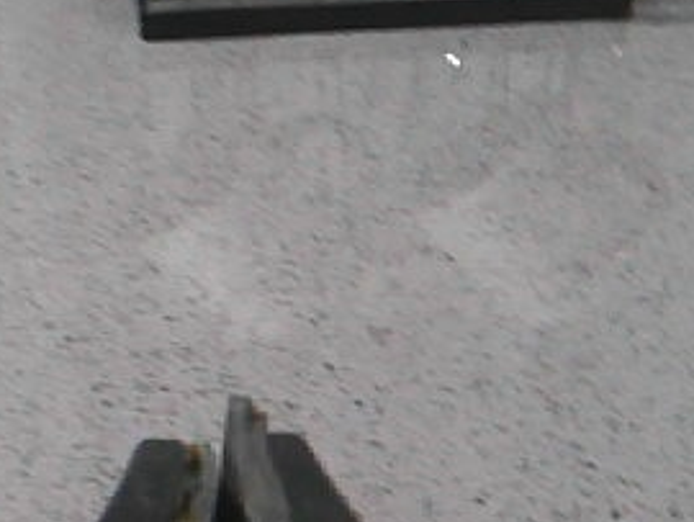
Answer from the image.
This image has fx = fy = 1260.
For this image, determine the depth of the point at (x=181, y=73). (in cm) Digits only.

54.4

Could you estimate how much farther the point at (x=438, y=1) is from the camera than the point at (x=371, y=268) in cm? Digits only.

16.1

Distance from camera to the point at (x=687, y=129) minus distance to the point at (x=73, y=237): what is it in cm? Digits only.

8.0

